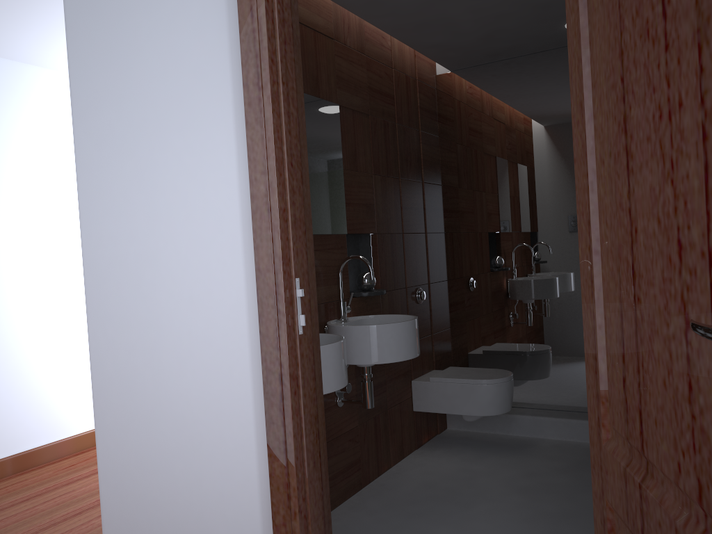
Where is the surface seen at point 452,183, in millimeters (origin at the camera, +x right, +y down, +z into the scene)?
(634, -552, 4062)

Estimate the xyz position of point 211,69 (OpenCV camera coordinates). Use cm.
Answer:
(-38, -51, 161)

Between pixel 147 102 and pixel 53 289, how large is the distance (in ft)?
8.59

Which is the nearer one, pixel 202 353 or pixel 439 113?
pixel 202 353

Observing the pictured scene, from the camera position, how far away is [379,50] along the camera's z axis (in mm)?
3435

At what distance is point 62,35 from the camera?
11.2 feet

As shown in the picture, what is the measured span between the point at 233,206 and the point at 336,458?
168cm

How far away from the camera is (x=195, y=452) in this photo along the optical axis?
1.71 meters

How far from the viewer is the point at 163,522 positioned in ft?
5.88

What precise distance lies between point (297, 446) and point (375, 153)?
2136 mm

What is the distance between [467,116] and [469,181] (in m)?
0.42

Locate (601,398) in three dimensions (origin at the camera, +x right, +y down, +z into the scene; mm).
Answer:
(411, 221, 1035)

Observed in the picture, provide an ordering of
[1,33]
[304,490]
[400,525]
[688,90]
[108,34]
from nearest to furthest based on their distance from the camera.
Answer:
1. [688,90]
2. [304,490]
3. [108,34]
4. [400,525]
5. [1,33]

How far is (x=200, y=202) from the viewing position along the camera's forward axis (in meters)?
1.65

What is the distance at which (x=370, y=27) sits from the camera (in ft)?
11.0

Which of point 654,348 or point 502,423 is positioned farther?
point 502,423

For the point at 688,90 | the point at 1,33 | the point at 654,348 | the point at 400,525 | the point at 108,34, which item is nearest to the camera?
the point at 688,90

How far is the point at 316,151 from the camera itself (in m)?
2.83

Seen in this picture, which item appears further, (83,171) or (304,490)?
(83,171)

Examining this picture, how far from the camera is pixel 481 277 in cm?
400

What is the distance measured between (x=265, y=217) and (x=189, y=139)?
0.37 meters

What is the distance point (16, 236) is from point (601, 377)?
366 centimetres

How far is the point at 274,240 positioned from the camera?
1471mm
